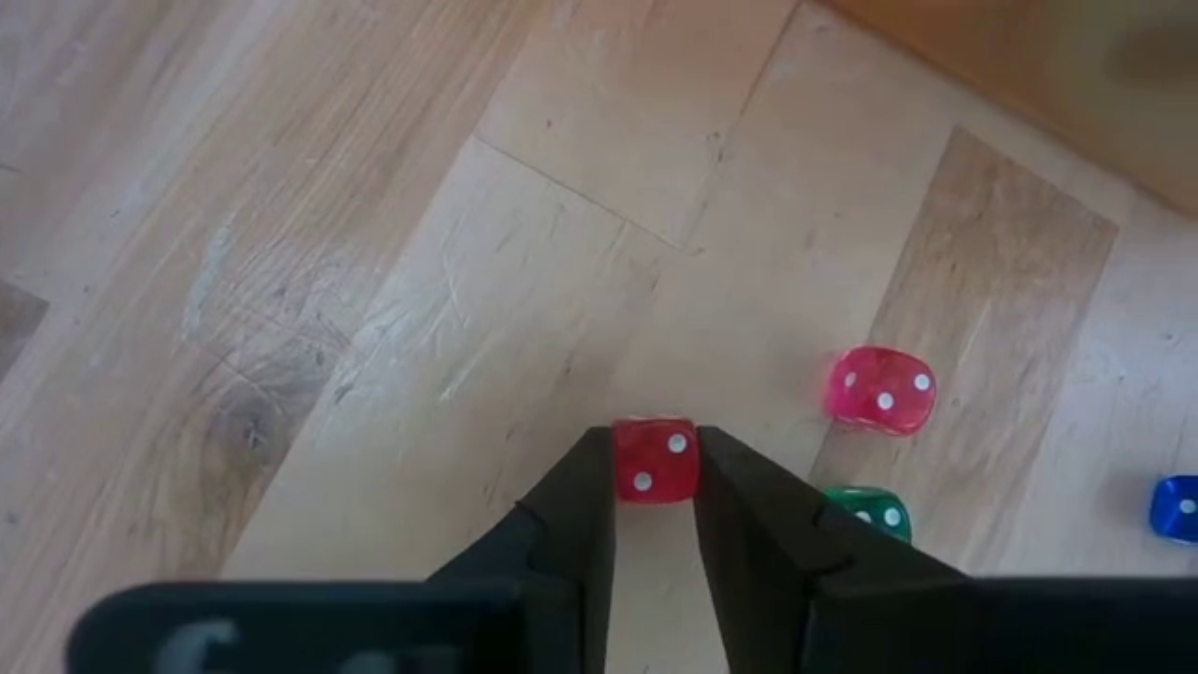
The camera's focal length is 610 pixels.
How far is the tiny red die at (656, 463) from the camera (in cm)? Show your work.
Actual size ≈ 1.4 cm
Endpoints: (656, 420), (656, 502)
Size in pixels = 502 - 420 = 82 px
Depth = focal length × actual size / size in pixels = 610 × 1.4 / 82 = 10.4 cm
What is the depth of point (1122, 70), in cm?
11.2
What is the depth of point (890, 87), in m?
0.128
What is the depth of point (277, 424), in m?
0.101
